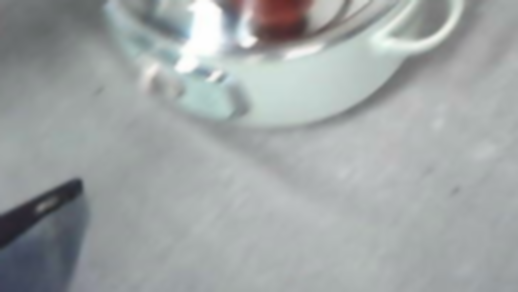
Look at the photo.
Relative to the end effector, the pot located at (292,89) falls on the left.
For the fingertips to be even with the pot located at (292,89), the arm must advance thirty centimetres.
